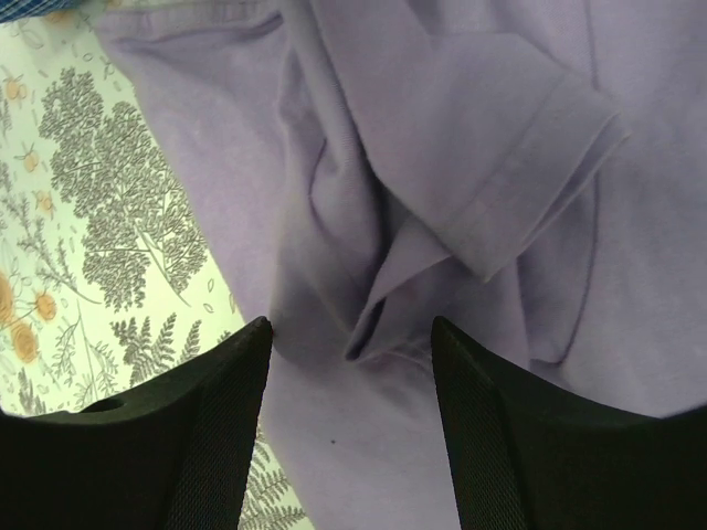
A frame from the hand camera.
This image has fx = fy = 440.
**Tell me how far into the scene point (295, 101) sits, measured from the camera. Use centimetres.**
Its depth is about 15.1 cm.

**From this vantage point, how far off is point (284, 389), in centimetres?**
It's 17.7 cm away.

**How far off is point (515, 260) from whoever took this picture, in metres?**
0.140 m.

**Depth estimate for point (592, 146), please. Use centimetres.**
12.5 cm or so.

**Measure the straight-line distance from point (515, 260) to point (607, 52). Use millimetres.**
That's roughly 72 mm.

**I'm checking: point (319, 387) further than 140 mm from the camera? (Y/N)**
Y

